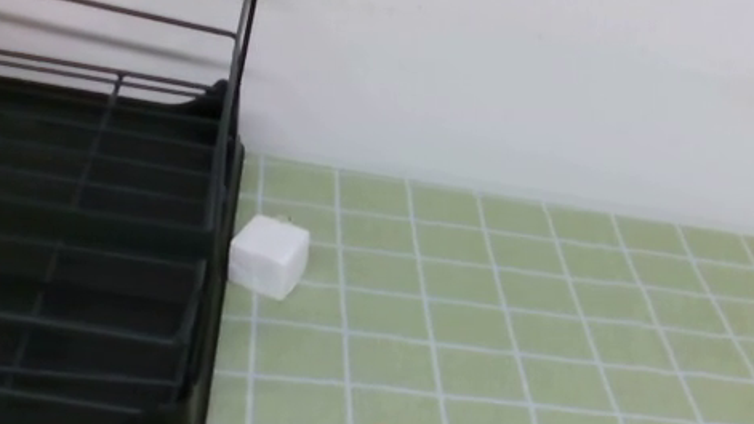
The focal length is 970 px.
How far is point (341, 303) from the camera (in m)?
0.587
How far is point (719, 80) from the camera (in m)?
0.698
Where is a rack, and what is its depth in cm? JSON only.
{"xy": [63, 186], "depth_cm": 56.8}
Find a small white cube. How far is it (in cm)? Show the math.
Pixel: (268, 256)
Edges: (231, 244), (304, 268)
Span in the image = sqrt((304 - 231)**2 + (268 - 244)**2) = 77 px
Actual span ~ 4.6 cm
Depth = focal length * actual span / span in the image = 970 * 4.6 / 77 = 57.9 cm
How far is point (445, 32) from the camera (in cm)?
66.5
